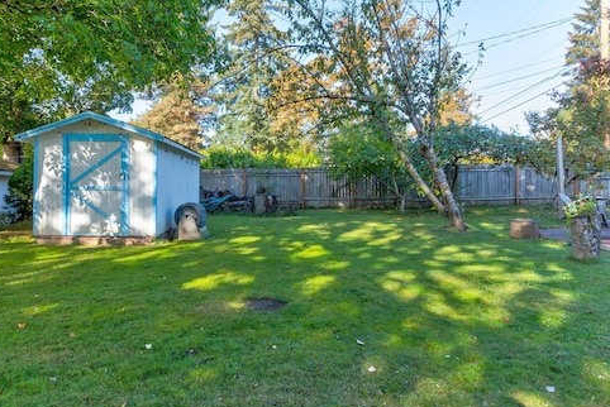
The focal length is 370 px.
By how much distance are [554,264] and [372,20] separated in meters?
5.78

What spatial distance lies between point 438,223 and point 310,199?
5.94 meters

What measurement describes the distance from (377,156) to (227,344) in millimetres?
10412

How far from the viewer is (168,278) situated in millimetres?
4801

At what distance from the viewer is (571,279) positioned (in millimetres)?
5049

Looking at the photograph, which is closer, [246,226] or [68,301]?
[68,301]

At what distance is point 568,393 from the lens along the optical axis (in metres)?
2.48

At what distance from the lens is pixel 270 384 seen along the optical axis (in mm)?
2372

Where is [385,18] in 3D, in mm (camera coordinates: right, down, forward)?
(1774, -4176, 8305)

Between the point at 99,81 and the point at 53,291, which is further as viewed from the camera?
the point at 99,81

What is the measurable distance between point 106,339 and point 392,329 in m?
2.38

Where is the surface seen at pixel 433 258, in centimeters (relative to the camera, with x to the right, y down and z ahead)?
(199, 85, 619)

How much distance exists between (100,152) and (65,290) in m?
3.84

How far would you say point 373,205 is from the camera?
15192 mm

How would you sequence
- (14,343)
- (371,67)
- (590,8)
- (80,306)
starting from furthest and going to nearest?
1. (590,8)
2. (371,67)
3. (80,306)
4. (14,343)

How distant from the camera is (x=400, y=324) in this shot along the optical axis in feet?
11.4

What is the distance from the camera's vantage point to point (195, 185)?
36.5 feet

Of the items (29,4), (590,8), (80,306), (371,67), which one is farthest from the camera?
(590,8)

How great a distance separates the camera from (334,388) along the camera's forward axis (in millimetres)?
2382

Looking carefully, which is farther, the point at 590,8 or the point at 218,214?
the point at 590,8

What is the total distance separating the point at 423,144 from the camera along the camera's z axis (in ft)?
29.1

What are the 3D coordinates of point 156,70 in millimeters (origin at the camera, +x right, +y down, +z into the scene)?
(-2657, -2384, 6228)

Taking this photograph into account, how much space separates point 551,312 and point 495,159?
9387mm
